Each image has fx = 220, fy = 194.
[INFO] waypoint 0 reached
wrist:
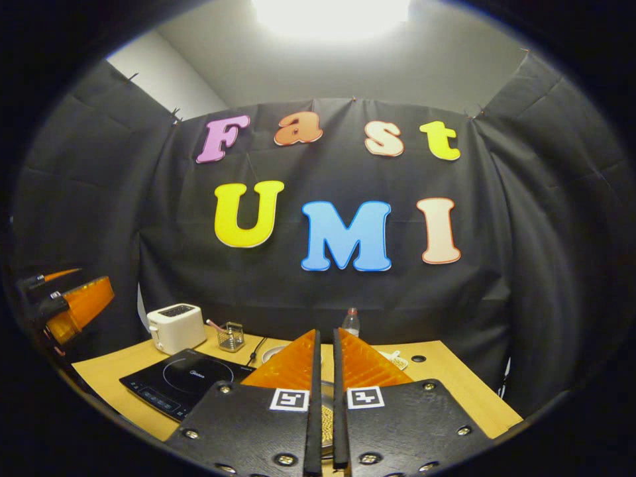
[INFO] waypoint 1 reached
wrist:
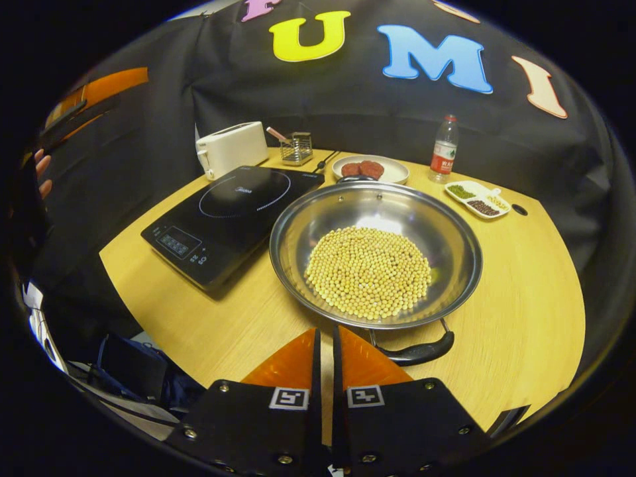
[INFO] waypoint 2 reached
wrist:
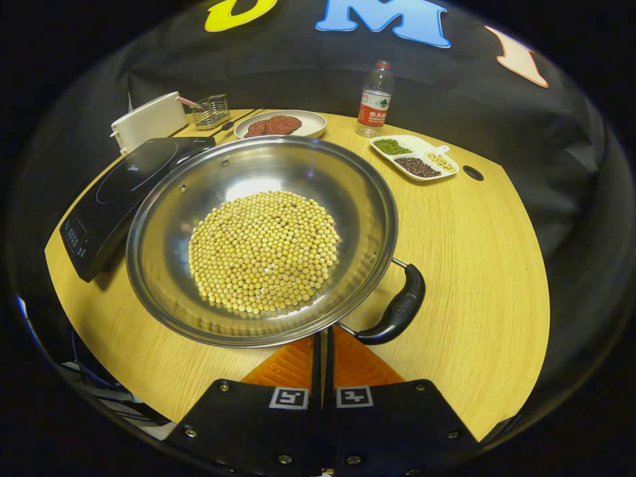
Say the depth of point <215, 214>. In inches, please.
9.1 inches
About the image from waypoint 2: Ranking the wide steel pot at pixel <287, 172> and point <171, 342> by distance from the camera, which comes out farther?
the wide steel pot at pixel <287, 172>
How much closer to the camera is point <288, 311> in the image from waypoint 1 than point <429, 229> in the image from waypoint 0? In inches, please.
20.5 inches
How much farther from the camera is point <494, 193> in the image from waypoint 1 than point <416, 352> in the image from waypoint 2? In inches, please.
9.8 inches
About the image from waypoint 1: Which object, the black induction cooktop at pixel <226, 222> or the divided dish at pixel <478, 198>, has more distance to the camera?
the divided dish
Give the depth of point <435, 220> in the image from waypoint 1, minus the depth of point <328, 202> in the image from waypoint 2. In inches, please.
2.0 inches
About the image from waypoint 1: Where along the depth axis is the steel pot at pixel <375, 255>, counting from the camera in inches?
11.4 inches
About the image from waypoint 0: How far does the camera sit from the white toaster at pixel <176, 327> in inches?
20.2 inches
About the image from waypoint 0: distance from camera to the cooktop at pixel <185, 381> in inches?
12.6 inches
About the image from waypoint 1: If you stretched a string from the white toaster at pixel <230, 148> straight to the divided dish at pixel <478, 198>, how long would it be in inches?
26.5 inches
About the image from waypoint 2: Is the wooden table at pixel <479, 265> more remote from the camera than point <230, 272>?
yes
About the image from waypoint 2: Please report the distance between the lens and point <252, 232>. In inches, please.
8.6 inches
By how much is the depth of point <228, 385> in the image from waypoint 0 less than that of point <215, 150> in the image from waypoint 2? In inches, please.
6.2 inches
